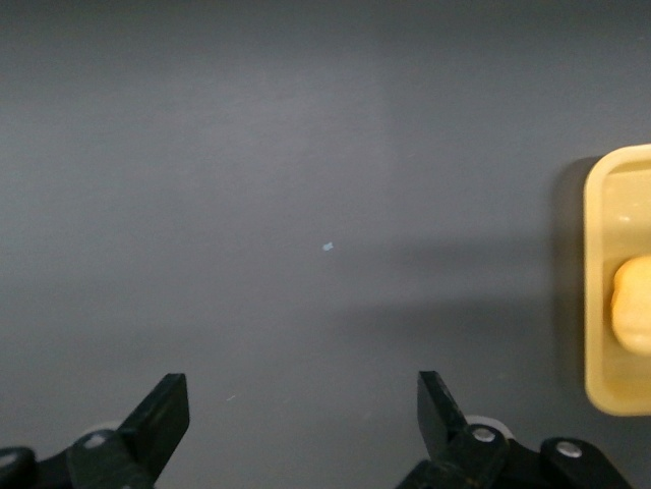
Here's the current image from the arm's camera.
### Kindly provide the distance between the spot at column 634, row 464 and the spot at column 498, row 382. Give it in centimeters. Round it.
17 centimeters.

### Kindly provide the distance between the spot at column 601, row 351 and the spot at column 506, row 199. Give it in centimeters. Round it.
18 centimeters.

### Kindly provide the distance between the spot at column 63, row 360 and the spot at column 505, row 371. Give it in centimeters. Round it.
51 centimeters.

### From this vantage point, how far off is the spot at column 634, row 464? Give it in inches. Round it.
17 inches.

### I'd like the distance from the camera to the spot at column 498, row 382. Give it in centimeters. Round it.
43 centimeters.

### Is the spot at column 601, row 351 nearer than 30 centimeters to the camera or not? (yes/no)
No.

